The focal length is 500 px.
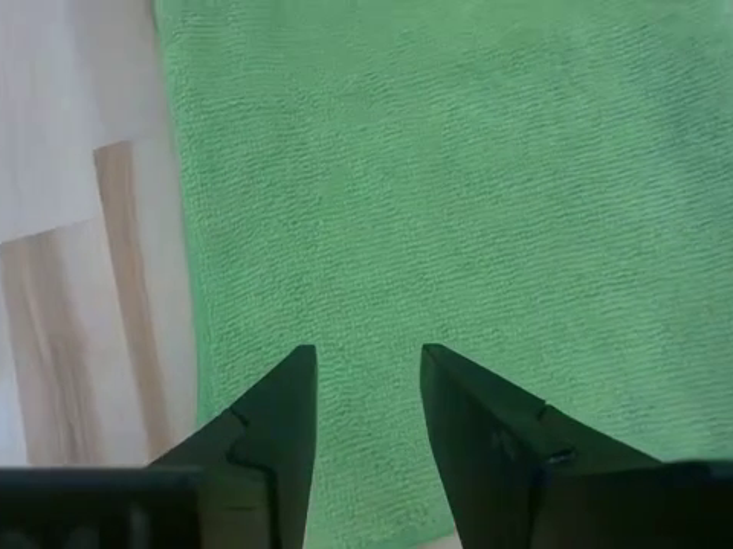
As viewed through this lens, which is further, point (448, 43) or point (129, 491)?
point (448, 43)

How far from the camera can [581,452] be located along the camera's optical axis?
0.206ft

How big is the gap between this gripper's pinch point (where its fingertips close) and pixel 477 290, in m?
0.07

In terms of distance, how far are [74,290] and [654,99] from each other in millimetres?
214

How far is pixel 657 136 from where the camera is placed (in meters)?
0.18

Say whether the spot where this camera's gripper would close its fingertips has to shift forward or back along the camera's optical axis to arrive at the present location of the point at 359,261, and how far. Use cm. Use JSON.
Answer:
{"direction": "forward", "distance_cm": 6.1}

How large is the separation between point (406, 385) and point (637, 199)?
9.9cm

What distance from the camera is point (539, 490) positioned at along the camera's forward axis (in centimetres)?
6.3

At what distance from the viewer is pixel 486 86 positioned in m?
0.18

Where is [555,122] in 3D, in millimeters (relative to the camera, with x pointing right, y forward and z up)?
(64, 177, 52)

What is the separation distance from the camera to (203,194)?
175mm

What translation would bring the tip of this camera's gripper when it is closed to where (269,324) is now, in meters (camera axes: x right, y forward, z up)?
(-0.034, 0.058, 0.002)

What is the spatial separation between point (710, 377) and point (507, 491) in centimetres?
13.0

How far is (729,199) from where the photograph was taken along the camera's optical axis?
174mm

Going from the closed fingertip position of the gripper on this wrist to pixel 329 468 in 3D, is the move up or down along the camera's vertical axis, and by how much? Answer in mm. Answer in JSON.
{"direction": "down", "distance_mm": 45}

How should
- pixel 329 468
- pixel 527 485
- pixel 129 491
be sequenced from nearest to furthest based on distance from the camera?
pixel 129 491
pixel 527 485
pixel 329 468

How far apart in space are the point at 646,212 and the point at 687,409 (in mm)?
64

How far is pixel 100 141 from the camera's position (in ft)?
0.58

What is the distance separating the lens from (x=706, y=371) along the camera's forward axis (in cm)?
16.6

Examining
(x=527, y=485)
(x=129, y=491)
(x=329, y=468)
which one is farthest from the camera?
(x=329, y=468)

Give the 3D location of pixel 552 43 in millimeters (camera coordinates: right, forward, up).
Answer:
(65, 181, 82)

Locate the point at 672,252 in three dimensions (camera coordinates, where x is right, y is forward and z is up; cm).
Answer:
(9.9, 17.1, 0.7)

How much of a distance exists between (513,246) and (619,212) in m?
0.04

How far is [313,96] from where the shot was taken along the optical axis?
0.18 m

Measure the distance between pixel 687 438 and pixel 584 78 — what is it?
0.403ft

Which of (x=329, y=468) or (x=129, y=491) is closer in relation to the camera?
(x=129, y=491)

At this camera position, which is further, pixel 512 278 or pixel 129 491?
pixel 512 278
